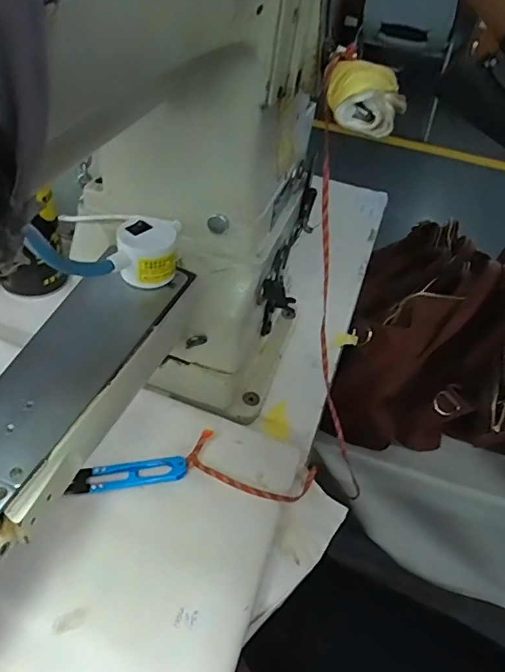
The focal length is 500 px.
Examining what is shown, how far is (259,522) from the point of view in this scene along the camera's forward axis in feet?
1.197

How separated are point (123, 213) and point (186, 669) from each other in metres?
0.295

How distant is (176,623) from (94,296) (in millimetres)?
209

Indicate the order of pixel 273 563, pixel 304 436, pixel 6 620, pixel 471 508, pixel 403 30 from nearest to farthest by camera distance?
pixel 6 620, pixel 273 563, pixel 304 436, pixel 471 508, pixel 403 30

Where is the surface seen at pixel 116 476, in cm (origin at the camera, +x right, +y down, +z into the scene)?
(-10.0, 10.4, 37.1)

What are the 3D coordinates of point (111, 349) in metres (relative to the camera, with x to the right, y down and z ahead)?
(-0.080, 0.008, 0.287)

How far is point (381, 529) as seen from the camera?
0.758 meters

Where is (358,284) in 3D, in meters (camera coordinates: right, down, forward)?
(0.129, -0.064, 0.618)

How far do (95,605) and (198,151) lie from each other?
0.946ft

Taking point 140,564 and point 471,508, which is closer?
point 140,564

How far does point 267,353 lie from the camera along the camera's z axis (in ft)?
1.612

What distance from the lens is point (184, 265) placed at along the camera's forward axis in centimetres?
34.8

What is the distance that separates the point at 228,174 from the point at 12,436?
0.195 metres

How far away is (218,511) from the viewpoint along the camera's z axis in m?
0.361

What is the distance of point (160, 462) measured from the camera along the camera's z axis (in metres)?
0.378

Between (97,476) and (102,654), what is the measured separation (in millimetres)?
115

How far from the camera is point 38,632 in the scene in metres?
0.303

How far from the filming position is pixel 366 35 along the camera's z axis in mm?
2442

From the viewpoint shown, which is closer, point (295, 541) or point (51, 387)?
point (51, 387)

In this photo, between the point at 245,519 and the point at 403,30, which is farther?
the point at 403,30

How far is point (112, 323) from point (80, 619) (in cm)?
18.3

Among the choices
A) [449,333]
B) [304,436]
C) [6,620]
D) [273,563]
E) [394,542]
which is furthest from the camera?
[394,542]

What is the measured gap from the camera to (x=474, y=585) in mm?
815
